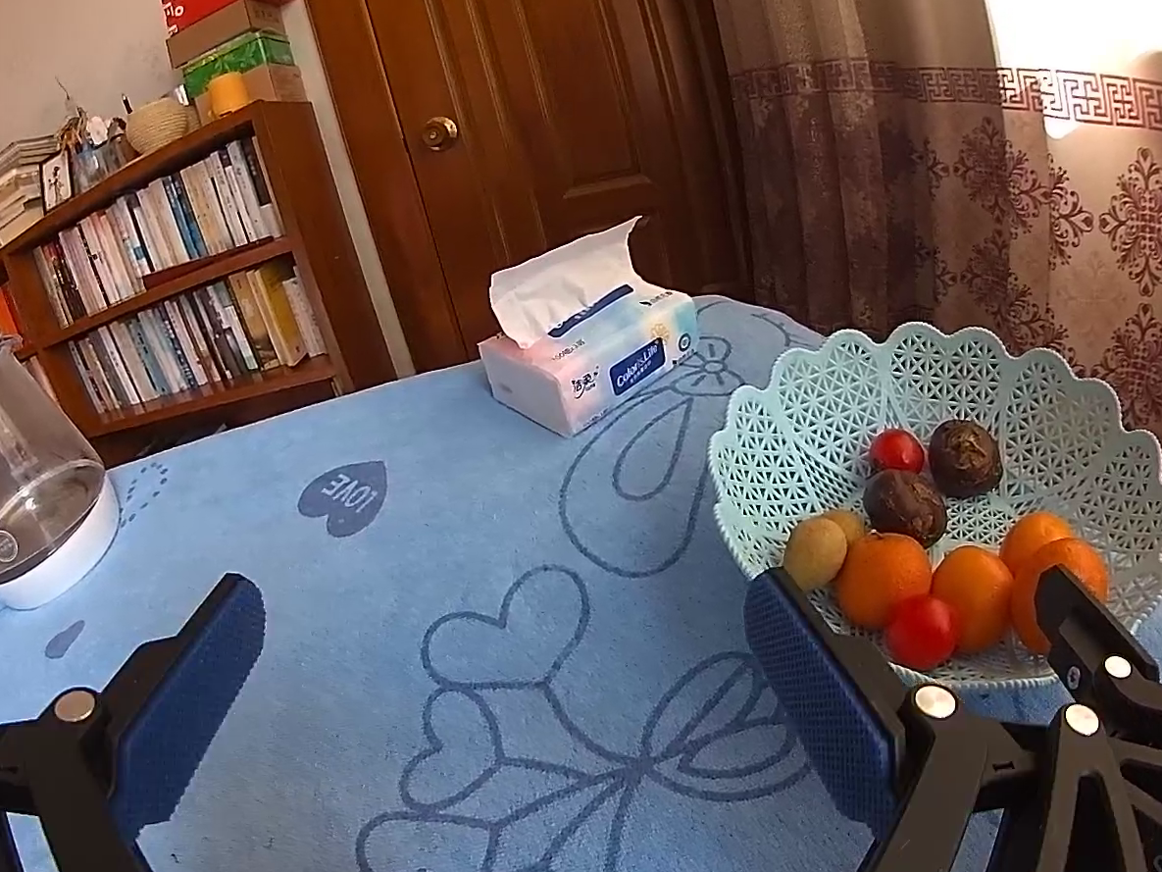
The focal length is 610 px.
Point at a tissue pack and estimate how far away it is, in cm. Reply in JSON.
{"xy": [588, 354], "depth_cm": 35.9}
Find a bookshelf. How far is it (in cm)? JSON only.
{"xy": [167, 268], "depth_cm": 112.9}
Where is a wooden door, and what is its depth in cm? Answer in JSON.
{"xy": [510, 33], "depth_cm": 104.1}
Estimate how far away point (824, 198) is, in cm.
75.8
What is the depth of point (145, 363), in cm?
123.7
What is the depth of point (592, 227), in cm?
120.2
